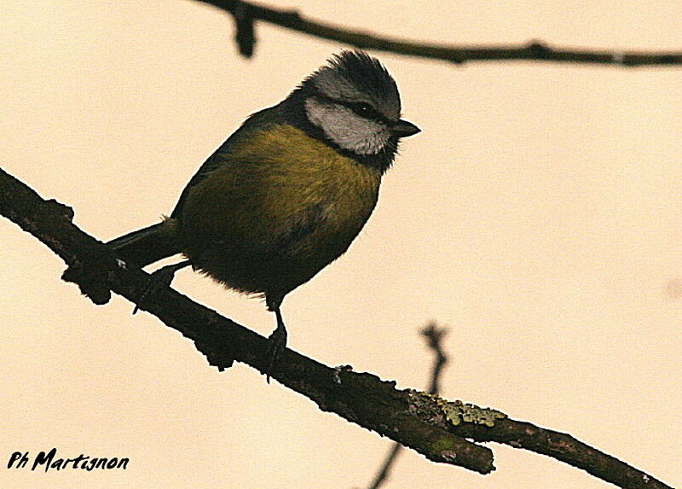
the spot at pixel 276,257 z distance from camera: 29.5 centimetres
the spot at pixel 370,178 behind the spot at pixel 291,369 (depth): 6.0 centimetres
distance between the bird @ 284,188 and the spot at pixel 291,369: 5.9 centimetres
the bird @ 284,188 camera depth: 29.6 centimetres
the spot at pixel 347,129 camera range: 31.2 centimetres
